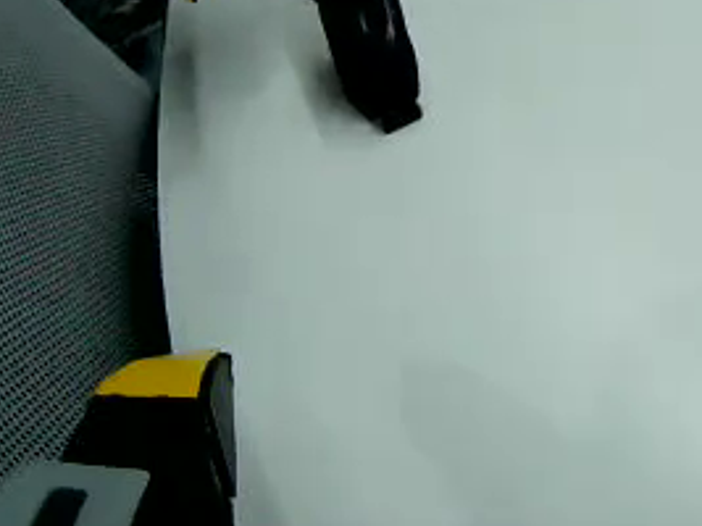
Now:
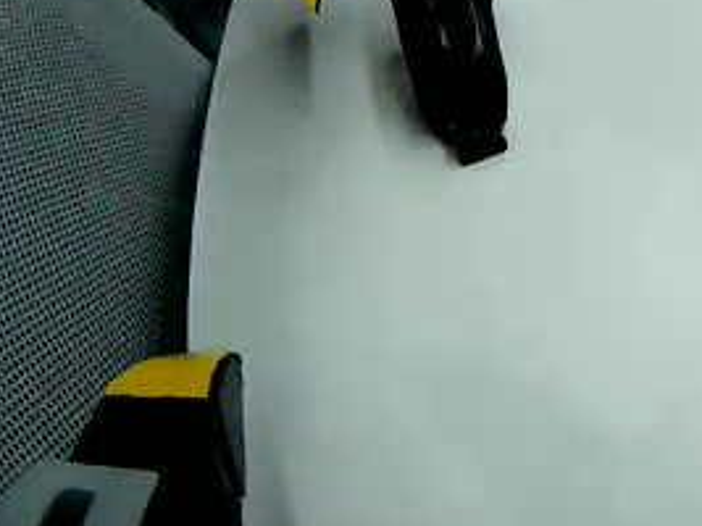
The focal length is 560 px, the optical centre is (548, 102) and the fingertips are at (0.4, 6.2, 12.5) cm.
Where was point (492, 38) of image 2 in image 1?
[402, 24]
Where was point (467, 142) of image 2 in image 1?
[387, 116]
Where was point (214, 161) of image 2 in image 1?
[171, 171]
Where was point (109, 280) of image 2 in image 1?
[83, 285]
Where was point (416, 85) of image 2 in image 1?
[341, 73]
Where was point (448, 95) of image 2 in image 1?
[368, 79]
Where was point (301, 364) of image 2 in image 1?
[261, 359]
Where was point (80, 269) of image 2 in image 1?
[58, 274]
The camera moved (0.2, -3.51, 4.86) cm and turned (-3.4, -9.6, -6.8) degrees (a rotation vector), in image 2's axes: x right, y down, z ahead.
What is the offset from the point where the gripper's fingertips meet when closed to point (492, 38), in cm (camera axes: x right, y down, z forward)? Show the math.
Same point in image 1: (402, 24)
Lens distortion: small
With the camera's turn undone = (402, 24) rotated by (3.4, 9.6, 6.8) degrees = (510, -19)
Disparity in y = -19 - 38 = -57 px
Pixels from centre = -19 - 102 = -121 px
Depth = (focal length × move down - pixels from centre × move ahead) / disparity = (560 × (-3.51) - (-121) × 4.86) / (-57) = (-1965.6 - (-588.06)) / (-57) = -1377.54 / (-57) = 24.2 cm
Right of the camera = (x - centre x) × depth / focal length = (492 - 548) × 24.2 / 560 = -2.4 cm
Down from the camera = (y - centre y) × depth / focal length = (38 - 102) × 24.2 / 560 = -2.8 cm
Offset = (right, down, depth) - fingertips = (-2.4, -2.8, 24.2) - (0.4, 6.2, 12.5) = (-2.8, -9.0, 11.7) cm
Is that point where the fingertips would close? no
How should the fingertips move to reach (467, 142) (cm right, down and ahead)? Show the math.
Same point in image 1: (387, 116)
Lens distortion: small
With the camera's turn undone = (387, 116) rotated by (3.4, 9.6, 6.8) degrees = (486, 70)
Disparity in y = 70 - 142 = -72 px
Pixels from centre = 70 - 102 = -32 px
Depth = (focal length × move down - pixels from centre × move ahead) / disparity = (560 × (-3.51) - (-32) × 4.86) / (-72) = (-1965.6 - (-155.52)) / (-72) = -1810.08 / (-72) = 25.1 cm
Right of the camera = (x - centre x) × depth / focal length = (467 - 548) × 25.1 / 560 = -3.6 cm
Down from the camera = (y - centre y) × depth / focal length = (142 - 102) × 25.1 / 560 = 1.8 cm
Offset = (right, down, depth) - fingertips = (-3.6, 1.8, 25.1) - (0.4, 6.2, 12.5) = (-4.0, -4.4, 12.6) cm
Is that point where the fingertips would close? no
